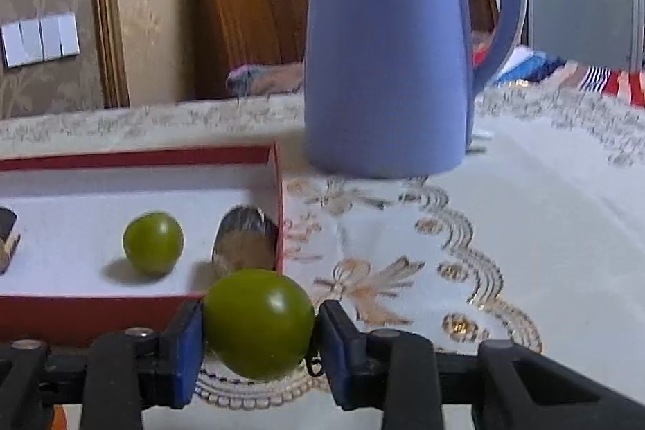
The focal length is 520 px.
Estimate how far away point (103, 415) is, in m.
0.07
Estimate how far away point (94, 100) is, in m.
1.15
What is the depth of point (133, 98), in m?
1.26
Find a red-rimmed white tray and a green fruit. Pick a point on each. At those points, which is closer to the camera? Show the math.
Red-rimmed white tray: at (62, 246), depth ≈ 32.7 cm
Green fruit: at (258, 315), depth ≈ 12.7 cm
Depths: 12.7 < 32.7
Closer to the camera: green fruit
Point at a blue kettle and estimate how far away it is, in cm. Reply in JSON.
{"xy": [393, 81], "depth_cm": 39.5}
